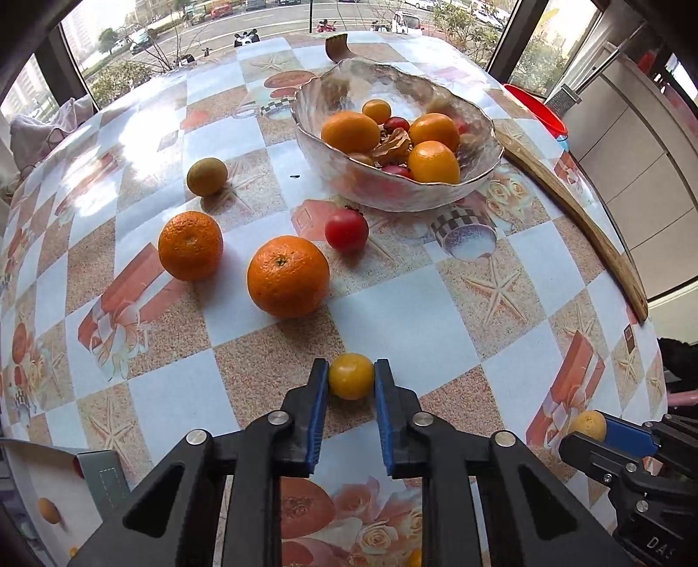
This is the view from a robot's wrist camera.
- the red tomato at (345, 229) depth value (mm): 133
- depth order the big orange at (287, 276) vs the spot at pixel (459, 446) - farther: big orange at (287, 276)
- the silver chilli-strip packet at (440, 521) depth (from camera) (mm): Not in the image.
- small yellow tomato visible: True.
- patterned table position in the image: (436, 301)
